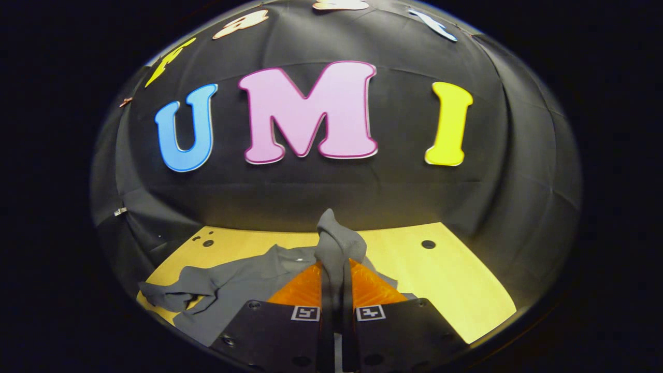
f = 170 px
Between the surface at 421,163 and the surface at 393,104, the one closer to the camera is the surface at 393,104.
Checking the surface at 202,201 against the surface at 332,103, the one with less depth is the surface at 332,103.
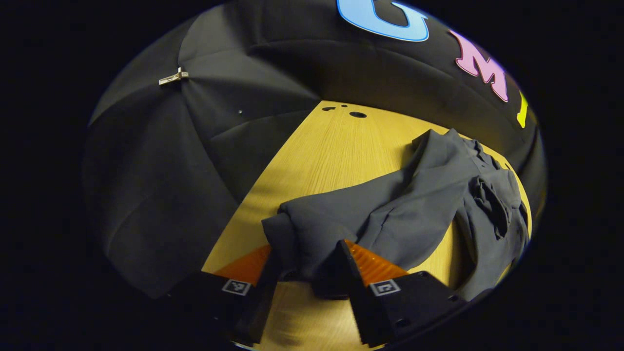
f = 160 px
Between the surface at 196,211 and the surface at 379,206, the one closer to the camera is the surface at 379,206.
Checking the surface at 402,159 against the surface at 413,250, the one with less depth is the surface at 413,250.
